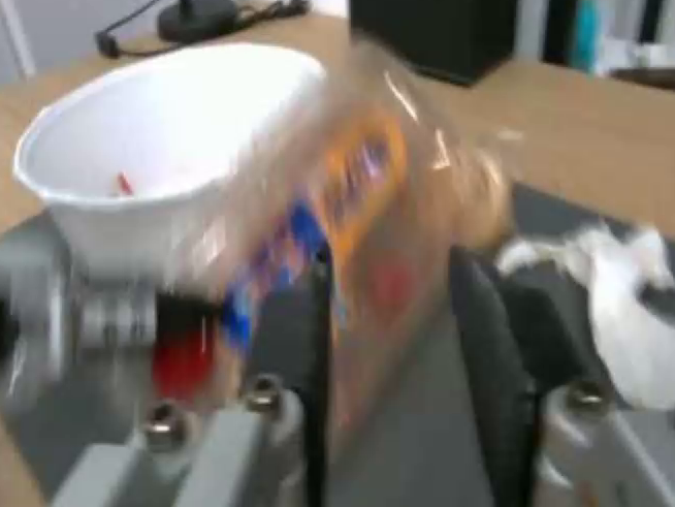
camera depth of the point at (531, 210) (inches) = 16.5
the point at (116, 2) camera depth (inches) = 49.9
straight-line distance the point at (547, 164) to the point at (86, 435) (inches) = 16.3
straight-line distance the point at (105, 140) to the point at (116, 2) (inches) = 38.4
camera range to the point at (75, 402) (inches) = 13.1
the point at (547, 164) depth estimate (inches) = 18.5
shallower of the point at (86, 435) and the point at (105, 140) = point at (86, 435)
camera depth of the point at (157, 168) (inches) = 18.6
